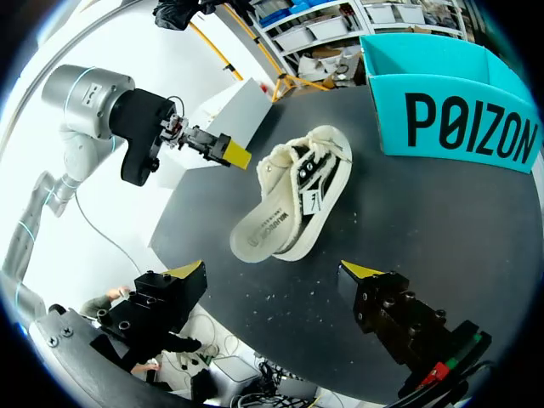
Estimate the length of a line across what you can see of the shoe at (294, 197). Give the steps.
Real size ≈ 12.0 cm
Edge pixels: (258, 178), (327, 214)
Size in the image = √((327 − 258)² + (214 − 178)²) = 78 px
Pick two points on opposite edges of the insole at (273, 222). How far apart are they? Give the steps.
Real size ≈ 6.4 cm
Edge pixels: (256, 207), (288, 236)
Size in the image = √((288 − 256)² + (236 − 207)²) = 43 px
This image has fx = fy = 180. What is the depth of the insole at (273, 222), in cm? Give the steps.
Distance from the camera = focal length × real size / size in the image = 180 × 6.4 / 43 = 26.8 cm
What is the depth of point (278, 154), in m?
0.264
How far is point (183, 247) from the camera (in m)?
0.471
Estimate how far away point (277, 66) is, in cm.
168.5
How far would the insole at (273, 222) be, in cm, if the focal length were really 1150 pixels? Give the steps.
Distance from the camera = focal length × real size / size in the image = 1150 × 6.4 / 43 = 171.2 cm
